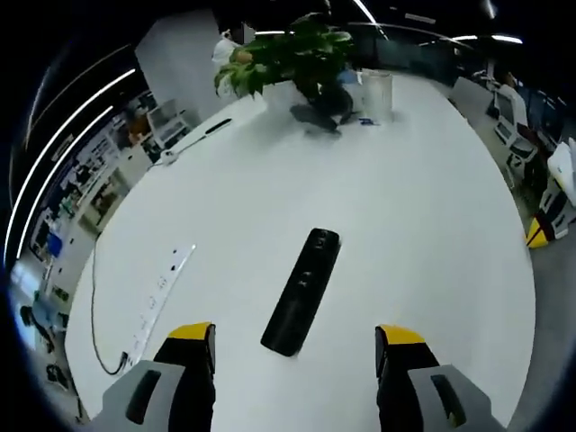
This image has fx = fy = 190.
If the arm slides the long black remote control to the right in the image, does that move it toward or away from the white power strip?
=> away from
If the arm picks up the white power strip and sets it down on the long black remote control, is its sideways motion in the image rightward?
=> yes
